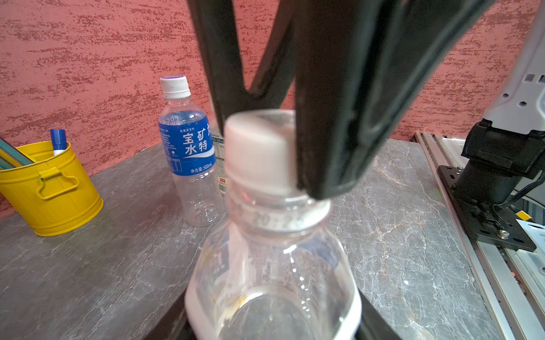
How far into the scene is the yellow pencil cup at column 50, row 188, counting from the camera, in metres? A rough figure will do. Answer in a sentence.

In this image, the depth of the yellow pencil cup at column 50, row 188 is roughly 0.28 metres.

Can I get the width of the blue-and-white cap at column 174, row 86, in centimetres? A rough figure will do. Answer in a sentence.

The span of the blue-and-white cap at column 174, row 86 from edge to edge is 3 centimetres.

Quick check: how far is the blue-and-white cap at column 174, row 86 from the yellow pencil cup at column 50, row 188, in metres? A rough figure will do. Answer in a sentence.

A straight line from the blue-and-white cap at column 174, row 86 to the yellow pencil cup at column 50, row 188 would be 0.24 metres long.

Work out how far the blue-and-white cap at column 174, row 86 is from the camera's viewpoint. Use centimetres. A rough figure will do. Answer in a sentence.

Looking through the camera, the blue-and-white cap at column 174, row 86 is about 23 centimetres away.

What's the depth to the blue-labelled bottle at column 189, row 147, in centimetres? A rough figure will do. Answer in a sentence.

Measured from the camera, the blue-labelled bottle at column 189, row 147 is 25 centimetres away.

